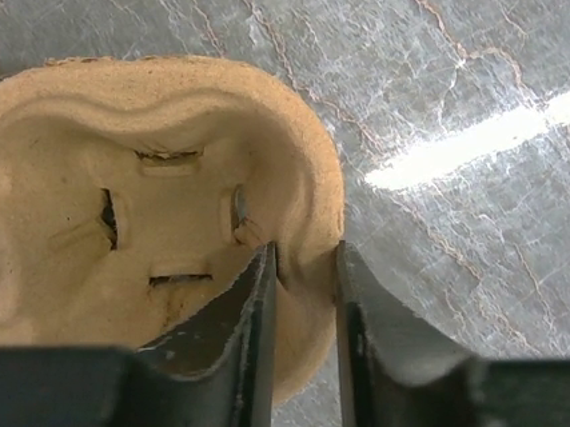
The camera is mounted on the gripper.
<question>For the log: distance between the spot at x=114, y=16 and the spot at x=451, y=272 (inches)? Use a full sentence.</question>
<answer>The vector from the spot at x=114, y=16 to the spot at x=451, y=272 has a length of 6 inches.</answer>
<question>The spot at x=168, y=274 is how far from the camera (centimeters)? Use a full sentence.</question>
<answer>The depth of the spot at x=168, y=274 is 19 centimeters.</answer>
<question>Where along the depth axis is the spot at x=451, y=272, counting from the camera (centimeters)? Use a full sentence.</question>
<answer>From the lens, the spot at x=451, y=272 is about 21 centimeters away.</answer>
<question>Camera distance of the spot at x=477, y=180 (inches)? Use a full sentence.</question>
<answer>The distance between the lens and the spot at x=477, y=180 is 8 inches.</answer>
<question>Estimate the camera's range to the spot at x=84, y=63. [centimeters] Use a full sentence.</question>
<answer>The distance between the lens and the spot at x=84, y=63 is 14 centimeters.</answer>
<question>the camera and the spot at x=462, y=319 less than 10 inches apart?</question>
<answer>Yes.</answer>
